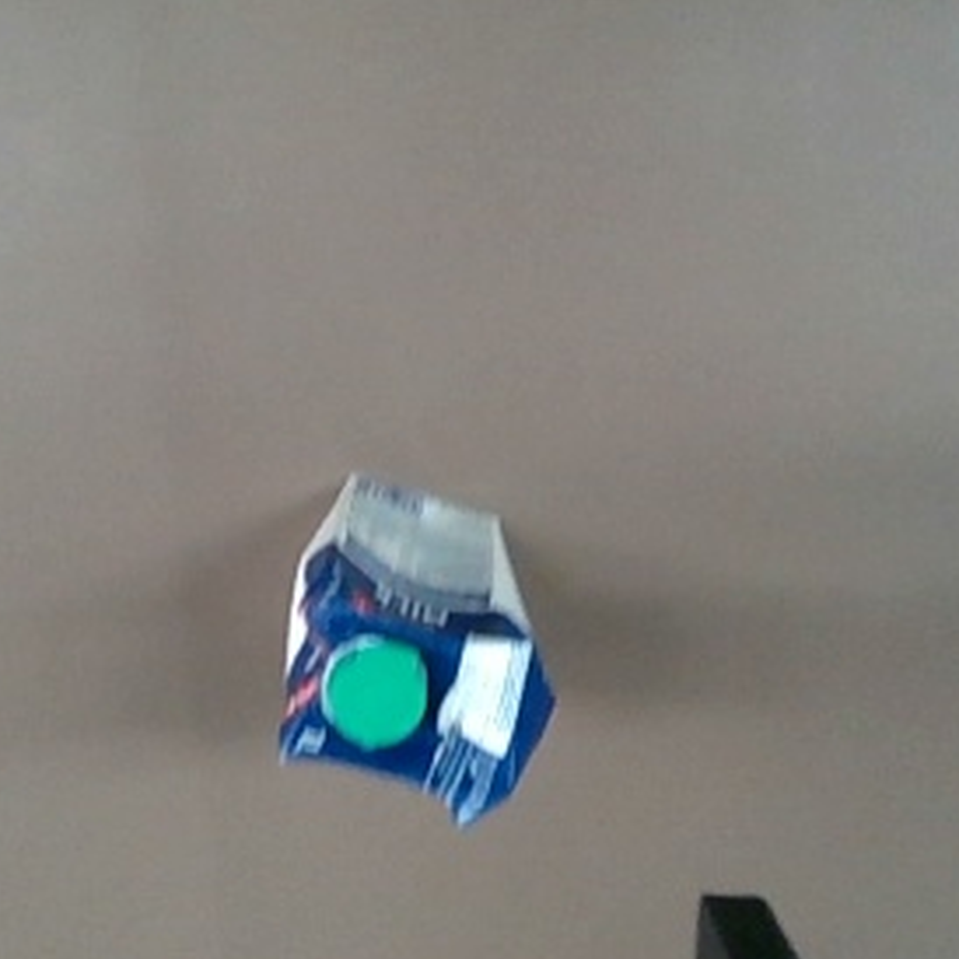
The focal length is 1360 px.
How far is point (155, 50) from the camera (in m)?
0.588
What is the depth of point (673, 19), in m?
0.588
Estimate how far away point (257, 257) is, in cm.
60.0
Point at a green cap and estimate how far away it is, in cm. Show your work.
Pixel: (372, 684)
Edges: (374, 638), (374, 747)
Span in the image = 747 - 638 = 109 px
Actual span ≈ 3.6 cm
Depth = focal length · actual span / span in the image = 1360 · 3.6 / 109 = 44.9 cm
